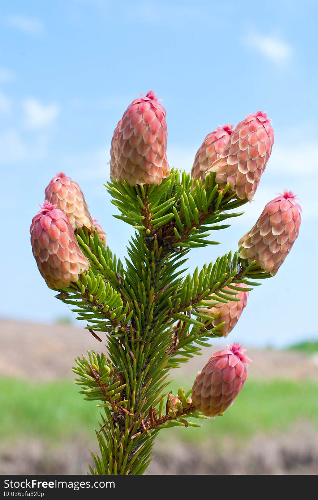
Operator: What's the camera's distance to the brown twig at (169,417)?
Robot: 38.3 cm.
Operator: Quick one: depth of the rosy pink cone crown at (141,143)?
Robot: 34.1 cm.
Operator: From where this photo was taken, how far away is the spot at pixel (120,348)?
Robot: 38.8 cm.
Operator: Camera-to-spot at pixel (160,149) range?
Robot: 34.7 cm.
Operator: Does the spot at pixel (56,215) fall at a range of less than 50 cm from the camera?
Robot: Yes.
